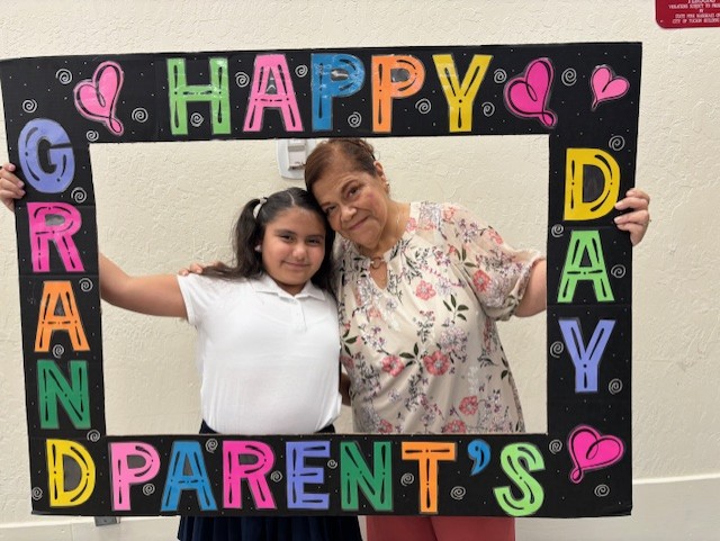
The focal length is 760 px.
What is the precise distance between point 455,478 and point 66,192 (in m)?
0.70

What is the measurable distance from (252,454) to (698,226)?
89cm

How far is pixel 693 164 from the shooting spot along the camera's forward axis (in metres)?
1.39

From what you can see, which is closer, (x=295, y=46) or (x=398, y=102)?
(x=398, y=102)

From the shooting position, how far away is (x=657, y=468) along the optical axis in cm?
142

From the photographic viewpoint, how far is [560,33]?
1.34 metres

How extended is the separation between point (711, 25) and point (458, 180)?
635mm

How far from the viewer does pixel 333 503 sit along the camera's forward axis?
1133mm

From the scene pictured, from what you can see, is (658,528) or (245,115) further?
(658,528)

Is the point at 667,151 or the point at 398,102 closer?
the point at 398,102

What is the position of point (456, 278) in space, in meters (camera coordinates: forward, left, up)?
(1.10, -0.14, -0.01)

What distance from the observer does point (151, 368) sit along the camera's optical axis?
4.00 ft

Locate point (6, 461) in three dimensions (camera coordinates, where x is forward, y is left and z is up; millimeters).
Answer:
(1444, 669, -362)

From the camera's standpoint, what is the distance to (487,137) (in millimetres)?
1097

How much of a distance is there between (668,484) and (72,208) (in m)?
1.15

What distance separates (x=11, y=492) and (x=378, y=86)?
1058 millimetres

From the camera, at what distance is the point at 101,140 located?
3.55 feet

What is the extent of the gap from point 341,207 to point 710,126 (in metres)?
0.76

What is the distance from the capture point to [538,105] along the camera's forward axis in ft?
3.44

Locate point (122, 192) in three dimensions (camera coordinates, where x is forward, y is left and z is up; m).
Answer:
(1.16, 0.36, 0.12)

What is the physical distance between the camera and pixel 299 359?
3.60ft
